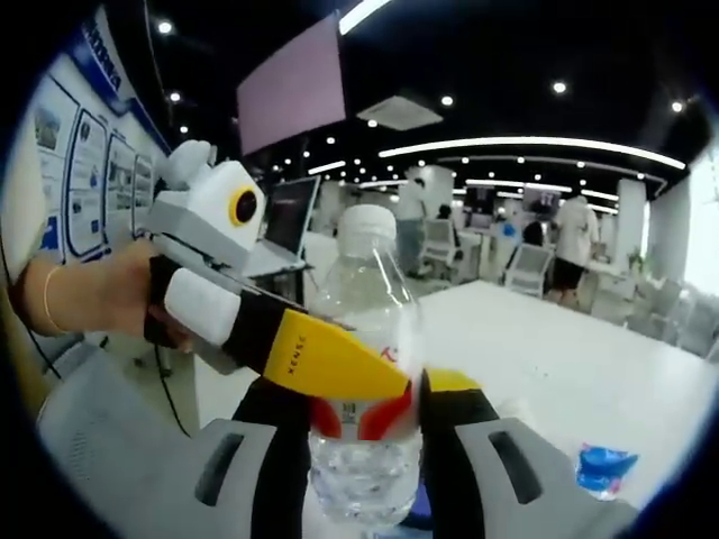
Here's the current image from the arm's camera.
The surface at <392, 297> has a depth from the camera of 9.9 cm.
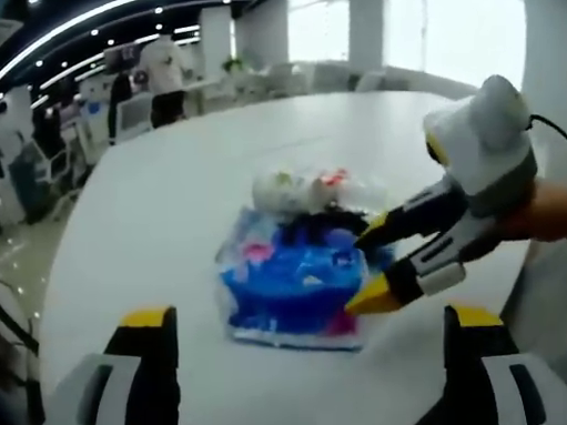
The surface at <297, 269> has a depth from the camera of 22.7 cm.
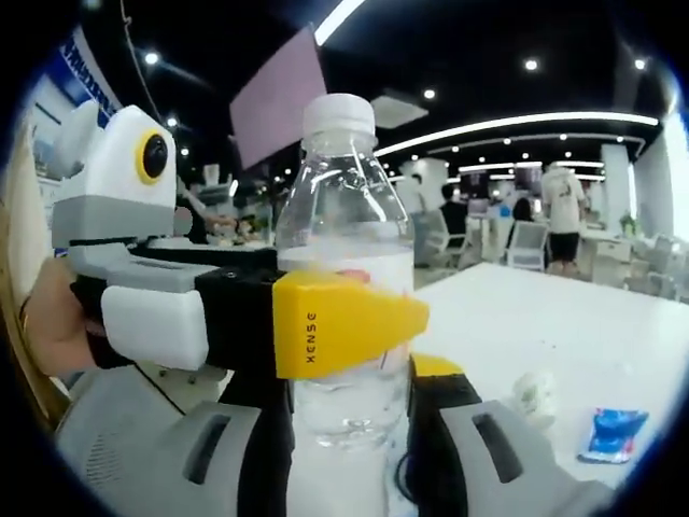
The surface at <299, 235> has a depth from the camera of 7.5 cm.
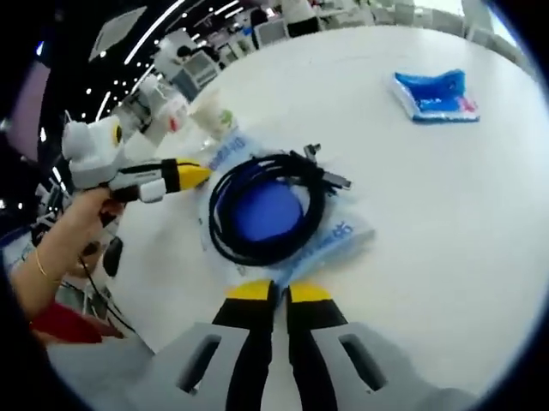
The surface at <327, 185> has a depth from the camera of 14.3 cm.
